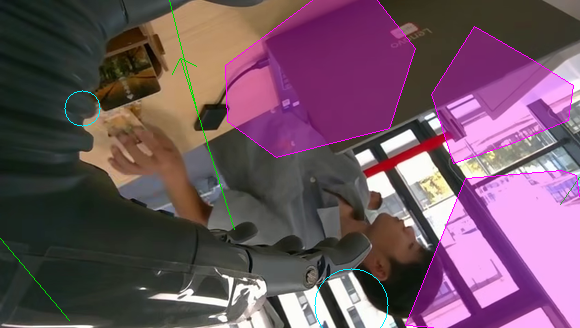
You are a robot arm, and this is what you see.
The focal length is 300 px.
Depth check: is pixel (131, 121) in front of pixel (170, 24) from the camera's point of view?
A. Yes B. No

B.

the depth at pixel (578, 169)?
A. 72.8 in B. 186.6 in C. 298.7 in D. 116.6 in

D.

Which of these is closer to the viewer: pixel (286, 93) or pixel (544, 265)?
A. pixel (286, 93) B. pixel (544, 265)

A.

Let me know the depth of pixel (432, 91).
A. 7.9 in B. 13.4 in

B.

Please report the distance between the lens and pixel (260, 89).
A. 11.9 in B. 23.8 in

B.

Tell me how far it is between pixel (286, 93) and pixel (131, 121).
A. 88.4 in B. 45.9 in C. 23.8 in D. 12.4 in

D.

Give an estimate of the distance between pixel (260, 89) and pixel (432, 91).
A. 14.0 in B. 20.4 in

A.

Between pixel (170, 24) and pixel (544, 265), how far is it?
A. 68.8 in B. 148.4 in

B.

